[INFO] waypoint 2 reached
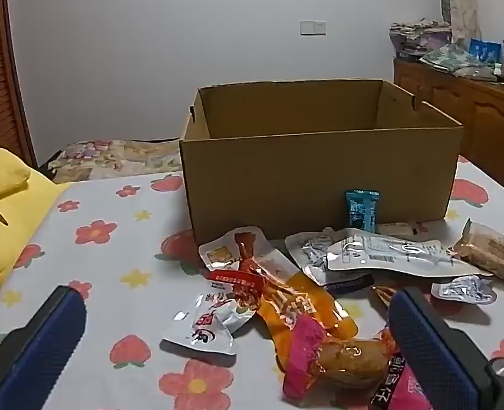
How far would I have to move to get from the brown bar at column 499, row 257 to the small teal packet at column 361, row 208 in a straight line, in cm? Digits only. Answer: 15.9
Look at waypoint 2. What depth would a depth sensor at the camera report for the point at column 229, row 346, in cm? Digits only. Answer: 26.5
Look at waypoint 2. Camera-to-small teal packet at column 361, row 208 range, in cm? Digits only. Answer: 36.2
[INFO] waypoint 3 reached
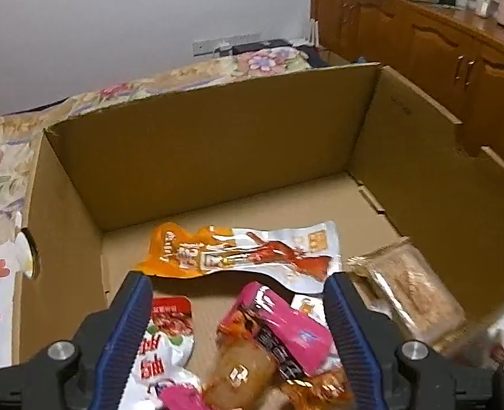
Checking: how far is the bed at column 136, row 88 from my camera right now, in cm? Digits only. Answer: 113.5
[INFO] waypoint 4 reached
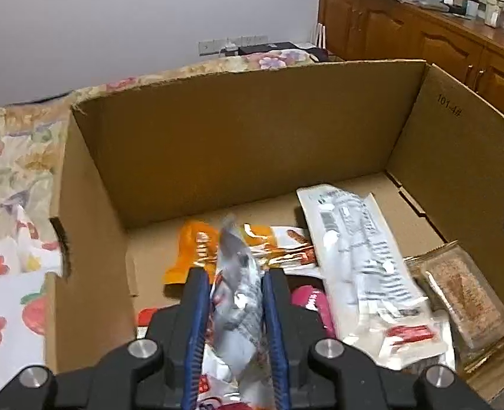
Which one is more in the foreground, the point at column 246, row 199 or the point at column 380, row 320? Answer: point at column 380, row 320
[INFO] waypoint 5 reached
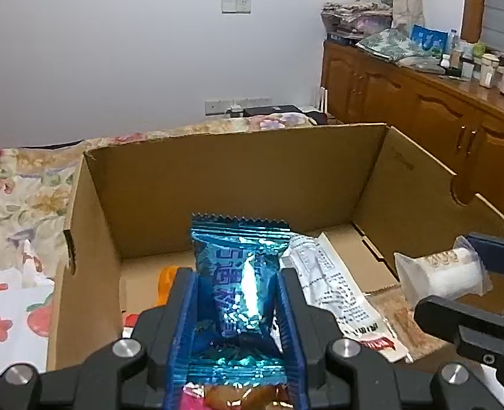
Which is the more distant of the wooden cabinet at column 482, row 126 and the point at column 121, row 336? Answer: wooden cabinet at column 482, row 126
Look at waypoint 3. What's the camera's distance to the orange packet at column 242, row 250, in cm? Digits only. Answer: 29.4
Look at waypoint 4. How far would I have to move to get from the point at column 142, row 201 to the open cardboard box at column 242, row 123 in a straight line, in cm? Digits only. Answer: 10.1
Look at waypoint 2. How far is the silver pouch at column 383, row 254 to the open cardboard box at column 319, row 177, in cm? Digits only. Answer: 10.0
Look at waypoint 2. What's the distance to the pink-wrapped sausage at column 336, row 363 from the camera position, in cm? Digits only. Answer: 22.2
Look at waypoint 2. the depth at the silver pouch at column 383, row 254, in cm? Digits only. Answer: 32.5
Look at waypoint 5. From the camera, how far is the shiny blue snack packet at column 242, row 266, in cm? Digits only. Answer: 12.3
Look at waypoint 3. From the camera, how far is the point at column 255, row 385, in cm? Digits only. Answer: 20.6
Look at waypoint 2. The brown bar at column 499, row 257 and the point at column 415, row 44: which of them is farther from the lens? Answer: point at column 415, row 44
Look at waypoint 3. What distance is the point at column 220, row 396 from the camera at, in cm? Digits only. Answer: 19.5
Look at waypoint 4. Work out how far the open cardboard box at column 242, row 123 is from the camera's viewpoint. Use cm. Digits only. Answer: 26.8
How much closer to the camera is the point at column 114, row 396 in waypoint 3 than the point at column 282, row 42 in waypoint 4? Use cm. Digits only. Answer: 196.3
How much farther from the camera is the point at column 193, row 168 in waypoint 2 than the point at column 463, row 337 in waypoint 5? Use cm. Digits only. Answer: 23.3
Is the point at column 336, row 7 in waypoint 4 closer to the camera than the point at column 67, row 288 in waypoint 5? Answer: No
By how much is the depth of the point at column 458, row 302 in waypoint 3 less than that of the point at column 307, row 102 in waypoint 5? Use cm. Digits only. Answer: 202.8
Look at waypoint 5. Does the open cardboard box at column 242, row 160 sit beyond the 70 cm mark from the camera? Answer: No
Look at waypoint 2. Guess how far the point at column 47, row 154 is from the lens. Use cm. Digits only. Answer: 215.4
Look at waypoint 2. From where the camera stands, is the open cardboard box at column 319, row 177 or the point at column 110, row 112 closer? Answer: open cardboard box at column 319, row 177
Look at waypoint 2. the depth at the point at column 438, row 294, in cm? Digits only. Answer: 28.9
